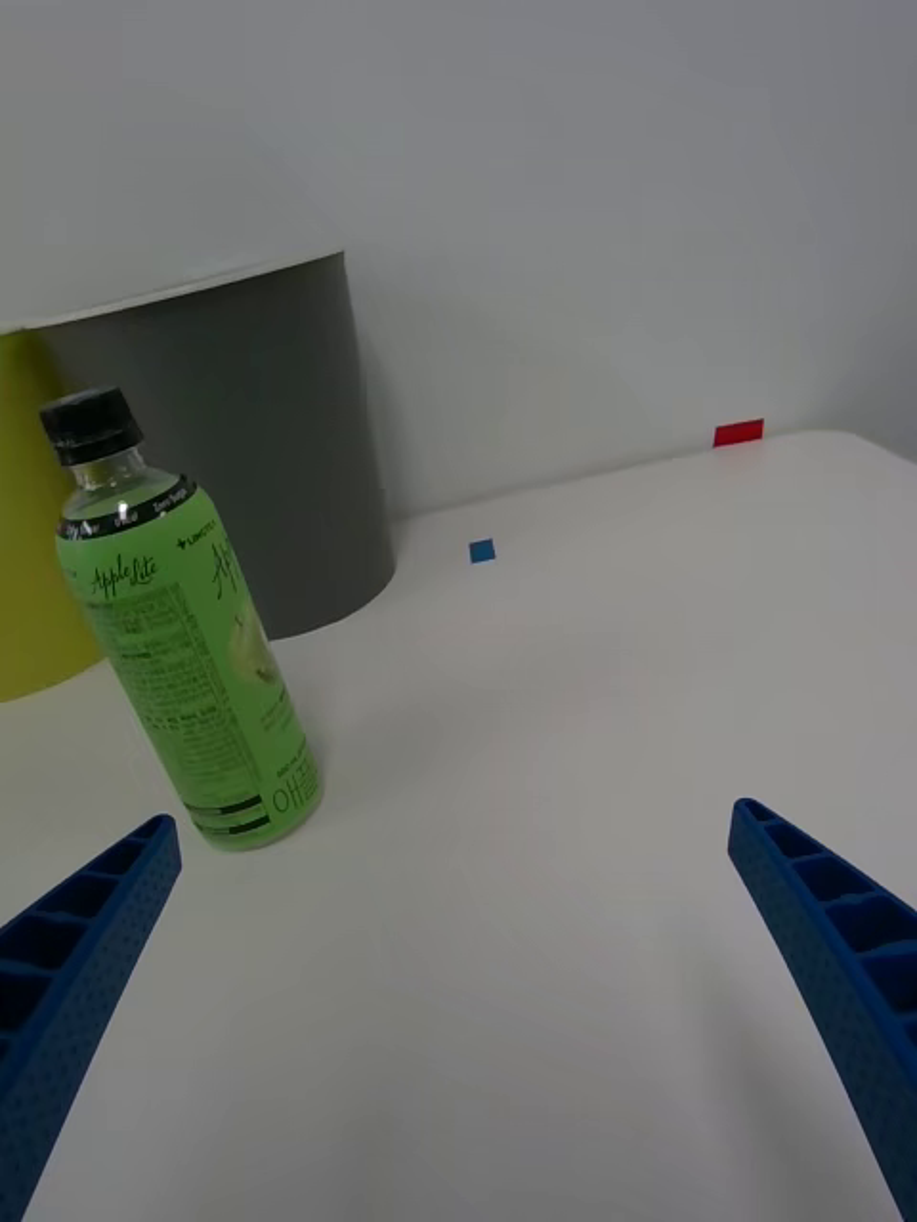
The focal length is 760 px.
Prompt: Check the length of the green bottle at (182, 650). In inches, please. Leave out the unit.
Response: 8.1

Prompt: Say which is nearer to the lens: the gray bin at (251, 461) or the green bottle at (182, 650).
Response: green bottle

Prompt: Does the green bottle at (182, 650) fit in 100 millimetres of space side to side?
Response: yes

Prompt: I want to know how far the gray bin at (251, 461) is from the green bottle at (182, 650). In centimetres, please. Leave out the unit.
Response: 19.3

